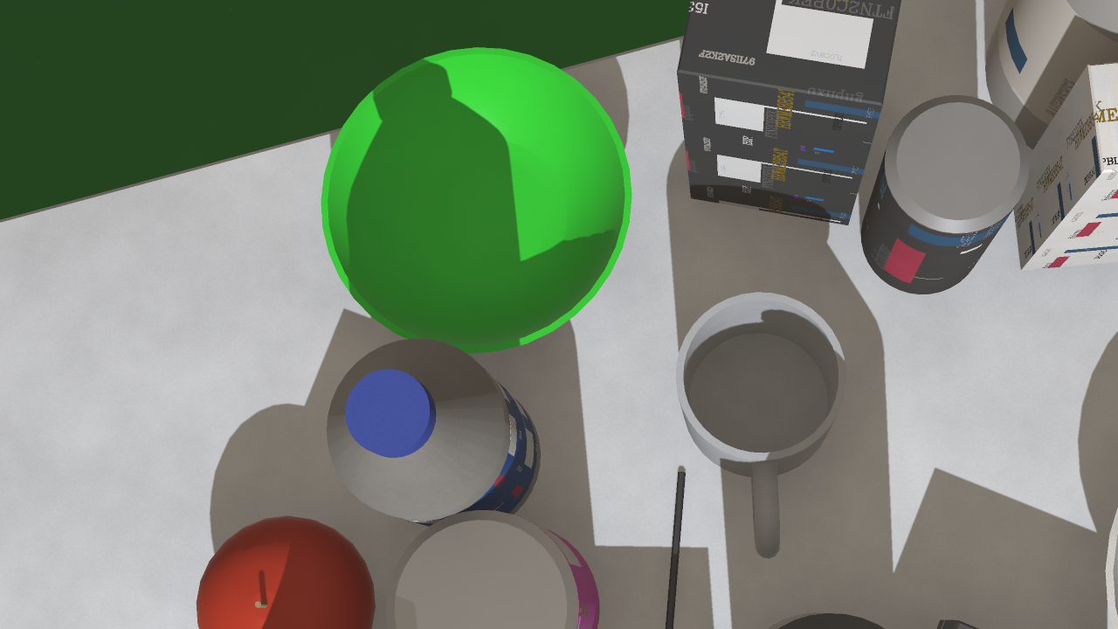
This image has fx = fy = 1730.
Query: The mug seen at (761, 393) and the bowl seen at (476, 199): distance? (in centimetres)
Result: Approx. 15.7 cm
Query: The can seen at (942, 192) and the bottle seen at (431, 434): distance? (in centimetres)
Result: Approx. 20.8 cm
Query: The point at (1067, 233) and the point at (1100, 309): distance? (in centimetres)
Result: Approx. 8.0 cm
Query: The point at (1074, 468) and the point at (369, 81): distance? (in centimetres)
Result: Approx. 104.8 cm
